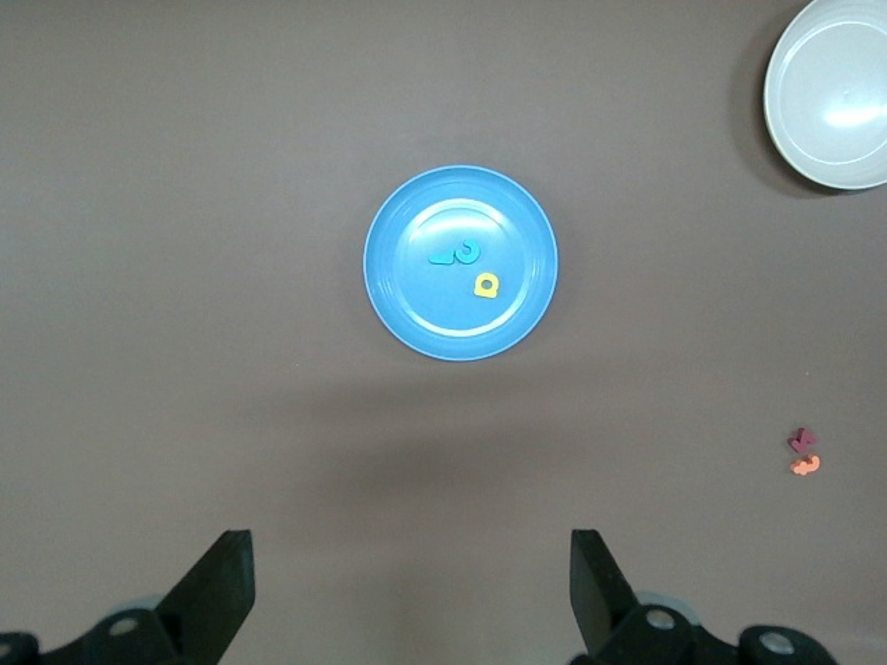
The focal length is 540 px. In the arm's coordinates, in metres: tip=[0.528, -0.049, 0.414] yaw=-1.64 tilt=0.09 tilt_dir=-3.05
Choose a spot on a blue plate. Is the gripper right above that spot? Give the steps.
Blue plate: pixel (460, 252)
Spot straight below the gripper: (432, 328)
Error right in the picture: about 0.032 m
Error up in the picture: about 0.078 m
Picture right, in the arm's axes = (cos(yaw), sin(yaw)) = (cos(-1.64), sin(-1.64)) = (-0.069, -0.998)
Picture up, in the arm's axes = (-sin(yaw), cos(yaw)) = (0.998, -0.069)
Move = error right * picture right + error up * picture up = 0.032 * (-0.069, -0.998) + 0.078 * (0.998, -0.069) = (0.076, -0.037) m
New position = tip + move = (0.528, -0.049) + (0.076, -0.037) = (0.604, -0.086) m
Distance to move = sqrt(0.076^2 + (-0.037)^2) = 0.085 m
Lined up (within 0.02 m)? 0.085 >= 0.02, so no
